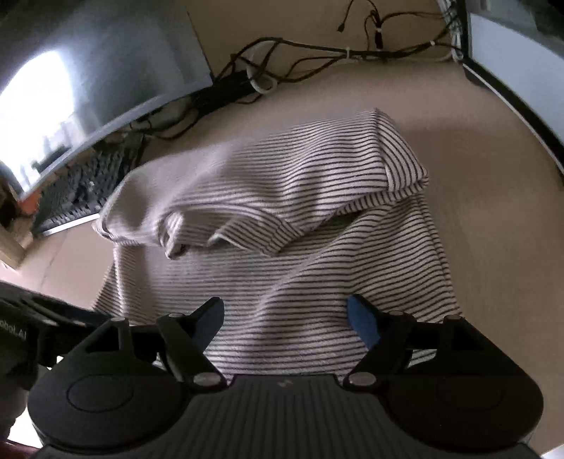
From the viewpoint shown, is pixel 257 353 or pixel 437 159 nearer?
pixel 257 353

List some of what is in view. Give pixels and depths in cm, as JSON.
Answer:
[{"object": "shirt", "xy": [300, 275], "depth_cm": 16.1}]

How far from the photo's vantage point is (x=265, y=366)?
14.5cm

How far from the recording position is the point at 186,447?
3.4 centimetres

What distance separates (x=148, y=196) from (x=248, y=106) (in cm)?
24.5

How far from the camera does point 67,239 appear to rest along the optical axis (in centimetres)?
34.0

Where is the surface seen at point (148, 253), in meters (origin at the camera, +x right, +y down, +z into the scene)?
(-0.126, 0.013, 0.227)

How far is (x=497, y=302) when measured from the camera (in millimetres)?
127

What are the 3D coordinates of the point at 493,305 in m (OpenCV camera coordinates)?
(0.136, 0.043, 0.128)

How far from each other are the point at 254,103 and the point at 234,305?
329 mm

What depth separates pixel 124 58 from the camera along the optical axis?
8.88 inches

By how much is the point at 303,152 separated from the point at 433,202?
0.109 meters

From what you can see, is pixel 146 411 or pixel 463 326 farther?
pixel 463 326

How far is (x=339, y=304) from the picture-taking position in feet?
0.493

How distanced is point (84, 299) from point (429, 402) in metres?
0.334

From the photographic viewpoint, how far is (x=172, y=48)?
0.718 feet

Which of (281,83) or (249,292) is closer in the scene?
(249,292)

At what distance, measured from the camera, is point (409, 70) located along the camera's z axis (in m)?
0.325
